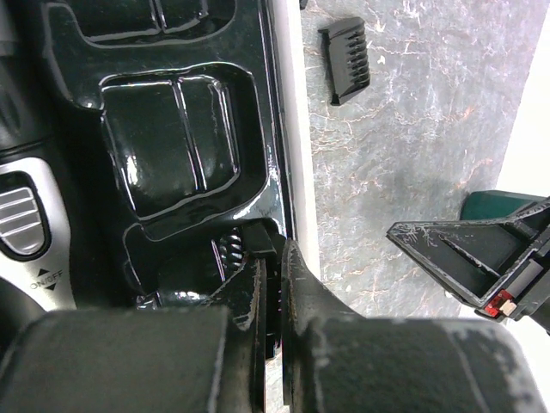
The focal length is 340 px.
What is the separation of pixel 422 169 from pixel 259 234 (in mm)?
302

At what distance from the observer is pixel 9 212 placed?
8.3 cm

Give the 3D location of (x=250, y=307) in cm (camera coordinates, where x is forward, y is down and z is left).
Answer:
(7.9, 2.3, 0.7)

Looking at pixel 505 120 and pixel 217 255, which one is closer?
pixel 217 255

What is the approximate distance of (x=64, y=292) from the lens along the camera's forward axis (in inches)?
3.82

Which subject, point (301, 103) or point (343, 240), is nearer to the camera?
point (301, 103)

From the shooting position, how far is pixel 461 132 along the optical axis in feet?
1.431

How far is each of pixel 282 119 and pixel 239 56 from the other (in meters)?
0.028

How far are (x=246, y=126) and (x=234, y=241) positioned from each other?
44 millimetres

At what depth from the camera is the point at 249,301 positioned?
0.273 ft

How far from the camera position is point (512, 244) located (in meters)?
0.240

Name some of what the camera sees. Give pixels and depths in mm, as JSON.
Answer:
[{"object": "black tray", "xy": [172, 145], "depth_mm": 114}, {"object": "clipper", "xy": [26, 214], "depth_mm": 86}]

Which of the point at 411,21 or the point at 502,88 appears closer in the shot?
the point at 411,21

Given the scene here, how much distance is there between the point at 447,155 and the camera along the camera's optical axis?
420 millimetres

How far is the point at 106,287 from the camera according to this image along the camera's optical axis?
0.108 m

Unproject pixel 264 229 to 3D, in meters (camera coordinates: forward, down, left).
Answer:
(0.136, 0.009, 0.006)

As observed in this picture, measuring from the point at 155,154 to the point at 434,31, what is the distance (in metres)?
0.321

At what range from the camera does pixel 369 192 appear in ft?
1.007
